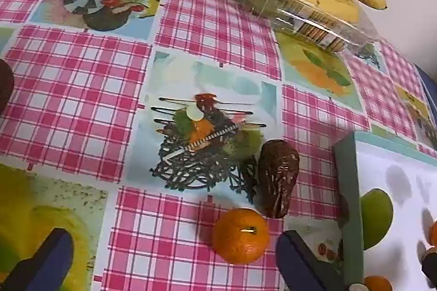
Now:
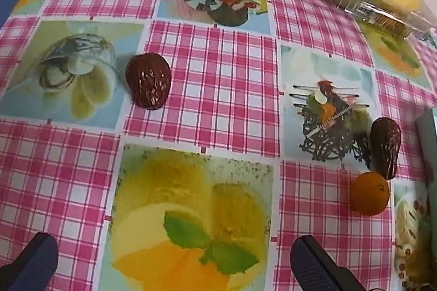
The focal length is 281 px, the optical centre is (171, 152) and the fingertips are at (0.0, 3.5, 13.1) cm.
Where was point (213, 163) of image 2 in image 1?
[37, 182]
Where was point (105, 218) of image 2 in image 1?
out of view
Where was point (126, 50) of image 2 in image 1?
out of view
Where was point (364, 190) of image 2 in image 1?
[225, 230]
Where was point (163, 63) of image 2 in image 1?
[6, 70]
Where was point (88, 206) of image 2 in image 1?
out of view
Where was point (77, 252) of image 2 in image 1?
out of view
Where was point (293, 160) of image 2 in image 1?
[137, 187]
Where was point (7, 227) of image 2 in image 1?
out of view
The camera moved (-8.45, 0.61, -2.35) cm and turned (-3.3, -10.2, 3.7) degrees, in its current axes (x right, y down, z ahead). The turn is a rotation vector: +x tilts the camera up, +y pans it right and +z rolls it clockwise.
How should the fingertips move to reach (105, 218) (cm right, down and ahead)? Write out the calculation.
Match in image 1: out of view, so can't triangulate
Estimated depth ≈ 18.5 cm
Right of the camera ≈ -4.5 cm
Down from the camera ≈ 4.5 cm
Offset = (right, down, depth) - fingertips = (-4.5, 4.5, 18.5) - (0.0, 3.5, 13.1) = (-4.5, 1.0, 5.4) cm
Between the fingers? no
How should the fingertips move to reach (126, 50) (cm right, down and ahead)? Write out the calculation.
Match in image 1: out of view, so can't triangulate
Estimated depth ≈ 23.7 cm
Right of the camera ≈ -4.0 cm
Down from the camera ≈ -9.2 cm
Offset = (right, down, depth) - fingertips = (-4.0, -9.2, 23.7) - (0.0, 3.5, 13.1) = (-4.0, -12.7, 10.6) cm
Between the fingers? no
